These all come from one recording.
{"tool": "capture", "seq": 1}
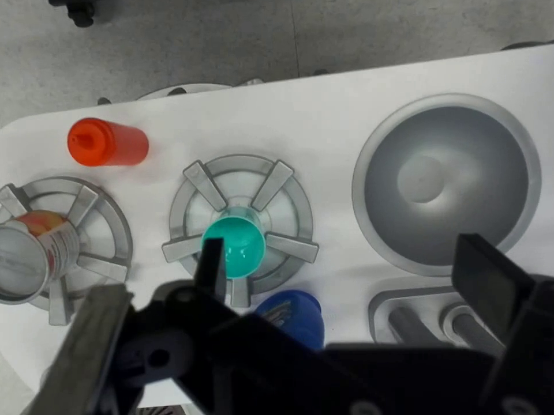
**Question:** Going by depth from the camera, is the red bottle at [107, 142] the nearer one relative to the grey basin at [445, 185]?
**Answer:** Yes.

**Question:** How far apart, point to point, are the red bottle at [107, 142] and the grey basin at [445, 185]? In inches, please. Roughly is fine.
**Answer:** About 12 in, straight-line.

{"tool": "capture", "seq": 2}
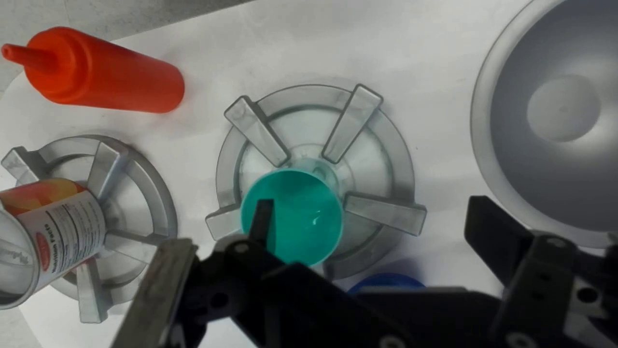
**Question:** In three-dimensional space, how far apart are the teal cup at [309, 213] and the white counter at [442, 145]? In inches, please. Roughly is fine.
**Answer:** They're about 4 in apart.

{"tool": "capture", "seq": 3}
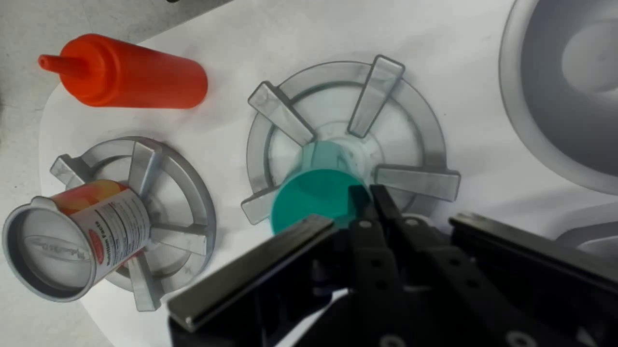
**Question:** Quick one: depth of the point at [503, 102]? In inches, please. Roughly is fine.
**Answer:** It's roughly 8 in from the lens.

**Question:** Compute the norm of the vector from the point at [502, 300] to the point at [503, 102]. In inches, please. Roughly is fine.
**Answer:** About 6 in apart.

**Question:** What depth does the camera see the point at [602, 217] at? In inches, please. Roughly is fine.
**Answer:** Roughly 9 in.

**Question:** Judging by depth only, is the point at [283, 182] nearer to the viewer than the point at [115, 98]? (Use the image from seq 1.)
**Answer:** Yes.

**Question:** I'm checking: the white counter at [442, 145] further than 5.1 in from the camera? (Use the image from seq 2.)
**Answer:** Yes.

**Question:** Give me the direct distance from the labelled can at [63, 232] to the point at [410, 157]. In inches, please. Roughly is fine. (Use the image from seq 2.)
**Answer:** 9 in

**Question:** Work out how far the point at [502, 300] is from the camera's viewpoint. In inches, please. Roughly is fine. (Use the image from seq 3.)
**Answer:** The camera is 3 in from the point at [502, 300].

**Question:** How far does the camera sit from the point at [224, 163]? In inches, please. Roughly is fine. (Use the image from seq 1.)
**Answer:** 15 in.

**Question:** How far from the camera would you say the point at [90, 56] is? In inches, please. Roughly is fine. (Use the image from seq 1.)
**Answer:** It's about 32 in away.

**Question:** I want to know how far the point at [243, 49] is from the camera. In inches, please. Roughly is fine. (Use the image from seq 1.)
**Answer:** About 33 in from the camera.

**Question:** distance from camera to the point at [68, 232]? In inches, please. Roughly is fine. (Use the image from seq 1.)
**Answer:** Looks like 14 in.

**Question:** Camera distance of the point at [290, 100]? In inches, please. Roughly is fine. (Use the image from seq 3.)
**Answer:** Maybe 9 in.

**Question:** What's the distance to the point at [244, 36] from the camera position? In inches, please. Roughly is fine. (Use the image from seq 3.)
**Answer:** Roughly 9 in.

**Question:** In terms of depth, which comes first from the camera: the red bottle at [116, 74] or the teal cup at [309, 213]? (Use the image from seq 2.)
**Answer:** Going with the red bottle.

